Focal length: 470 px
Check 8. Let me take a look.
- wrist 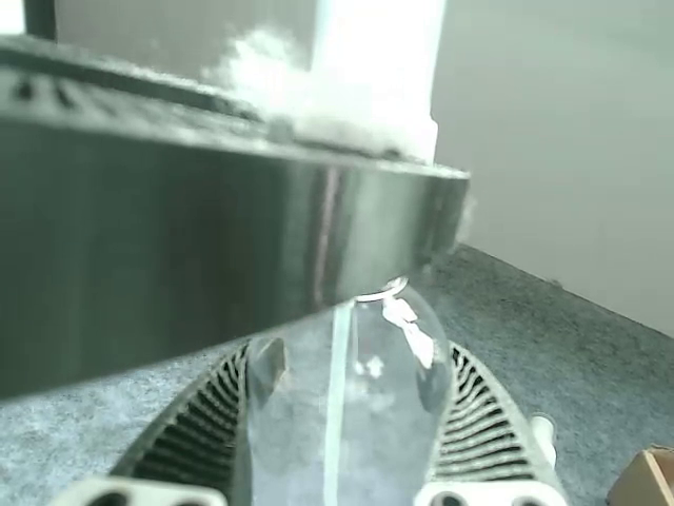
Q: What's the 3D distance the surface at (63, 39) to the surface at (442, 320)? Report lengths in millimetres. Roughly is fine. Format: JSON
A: {"answer_mm": 635}
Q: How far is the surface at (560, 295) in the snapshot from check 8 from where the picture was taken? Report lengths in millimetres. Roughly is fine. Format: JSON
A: {"answer_mm": 435}
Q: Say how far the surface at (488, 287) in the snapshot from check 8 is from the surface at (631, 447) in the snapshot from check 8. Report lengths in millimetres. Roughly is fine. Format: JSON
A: {"answer_mm": 161}
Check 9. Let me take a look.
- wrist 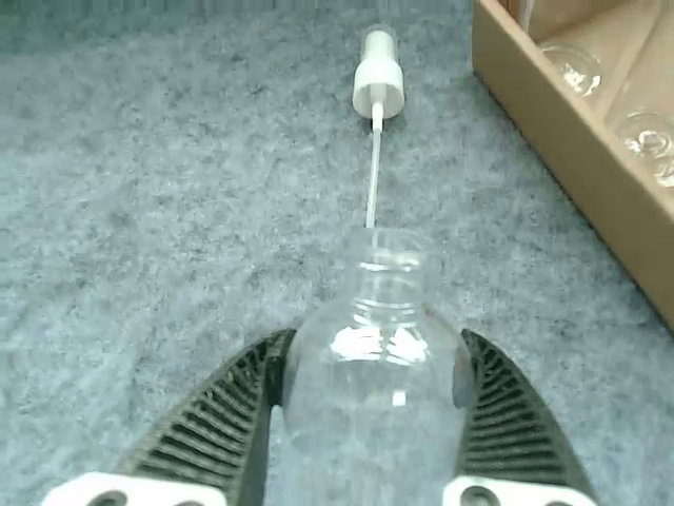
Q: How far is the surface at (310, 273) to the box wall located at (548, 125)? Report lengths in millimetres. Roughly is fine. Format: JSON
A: {"answer_mm": 110}
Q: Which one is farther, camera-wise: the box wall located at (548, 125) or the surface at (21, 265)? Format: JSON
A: {"answer": "surface at (21, 265)"}
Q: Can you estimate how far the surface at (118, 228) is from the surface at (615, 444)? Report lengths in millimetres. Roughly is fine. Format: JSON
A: {"answer_mm": 221}
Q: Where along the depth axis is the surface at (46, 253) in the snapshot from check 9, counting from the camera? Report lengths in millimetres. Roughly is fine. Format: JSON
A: {"answer_mm": 226}
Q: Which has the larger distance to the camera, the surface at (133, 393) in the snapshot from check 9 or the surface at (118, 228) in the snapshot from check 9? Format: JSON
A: {"answer": "surface at (118, 228) in the snapshot from check 9"}
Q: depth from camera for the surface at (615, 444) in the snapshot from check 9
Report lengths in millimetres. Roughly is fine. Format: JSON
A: {"answer_mm": 157}
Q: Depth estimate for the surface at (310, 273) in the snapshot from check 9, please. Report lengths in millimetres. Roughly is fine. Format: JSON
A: {"answer_mm": 199}
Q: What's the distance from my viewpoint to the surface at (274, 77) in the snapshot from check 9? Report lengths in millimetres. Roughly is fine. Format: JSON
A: {"answer_mm": 248}
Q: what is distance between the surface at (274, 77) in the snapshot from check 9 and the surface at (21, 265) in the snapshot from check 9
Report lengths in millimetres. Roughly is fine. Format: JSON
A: {"answer_mm": 153}
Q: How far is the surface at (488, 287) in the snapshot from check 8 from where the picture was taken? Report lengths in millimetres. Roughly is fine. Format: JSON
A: {"answer_mm": 419}
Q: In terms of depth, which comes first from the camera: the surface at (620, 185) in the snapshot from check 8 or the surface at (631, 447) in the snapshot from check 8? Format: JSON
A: {"answer": "surface at (631, 447) in the snapshot from check 8"}
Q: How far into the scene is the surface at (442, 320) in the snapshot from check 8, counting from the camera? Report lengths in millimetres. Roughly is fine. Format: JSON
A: {"answer_mm": 363}
